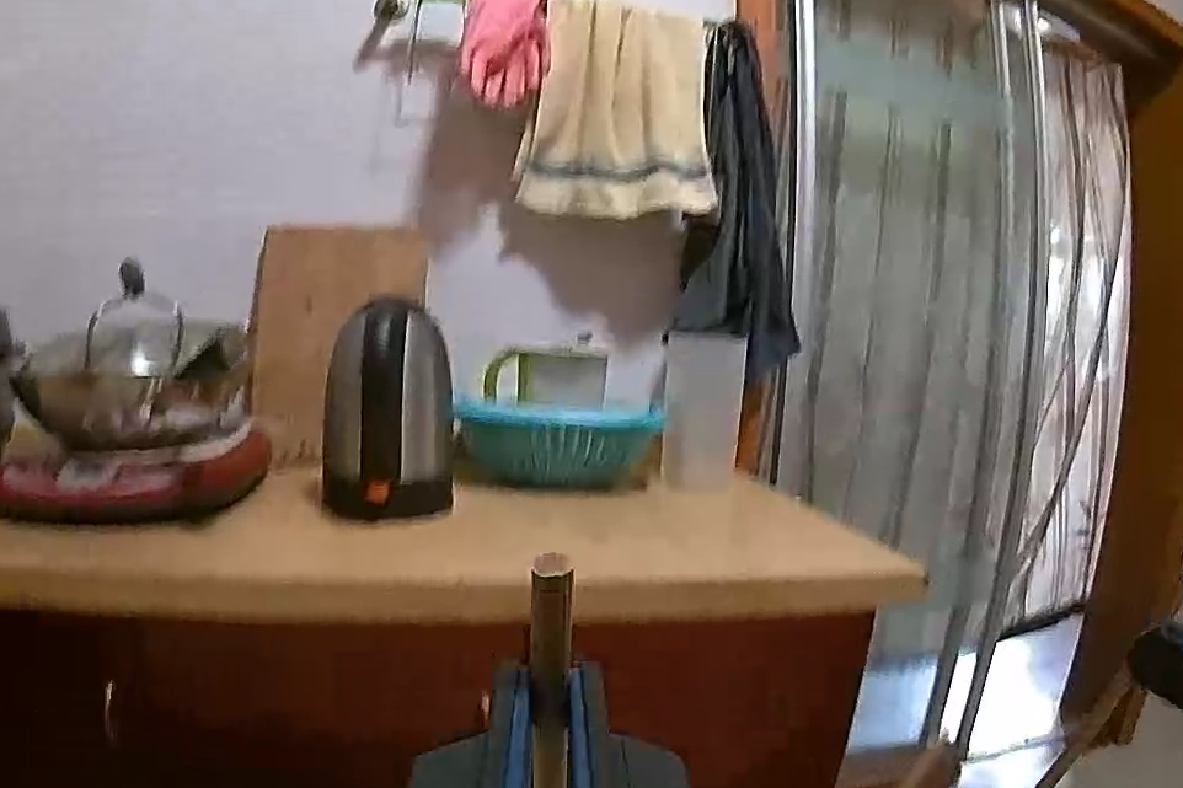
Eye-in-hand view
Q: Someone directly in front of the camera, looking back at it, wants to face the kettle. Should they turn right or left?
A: Right.
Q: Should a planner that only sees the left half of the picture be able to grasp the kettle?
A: Yes.
